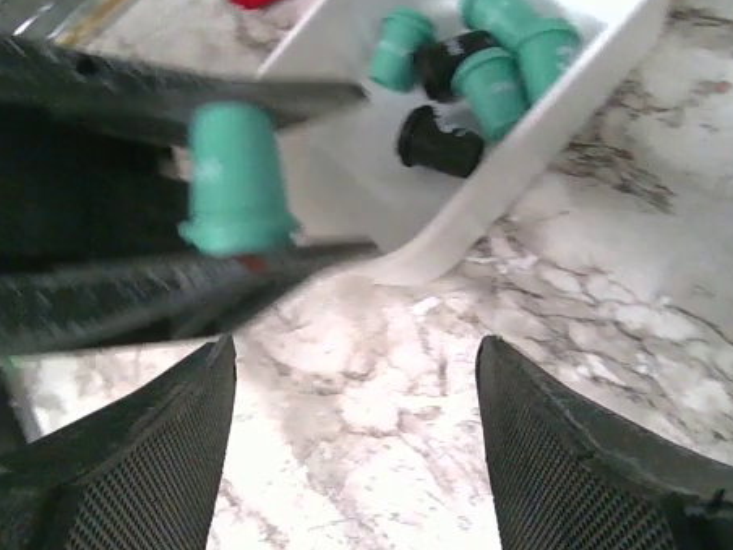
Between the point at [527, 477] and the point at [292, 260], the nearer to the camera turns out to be the point at [527, 477].
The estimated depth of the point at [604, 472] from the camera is 0.075 metres.
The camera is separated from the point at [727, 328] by 0.281 metres.
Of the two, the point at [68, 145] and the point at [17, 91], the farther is the point at [68, 145].
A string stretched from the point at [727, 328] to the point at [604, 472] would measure 0.244 metres.
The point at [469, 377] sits 0.327 metres from the camera.
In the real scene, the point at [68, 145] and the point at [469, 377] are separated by 0.215 metres, point to point.
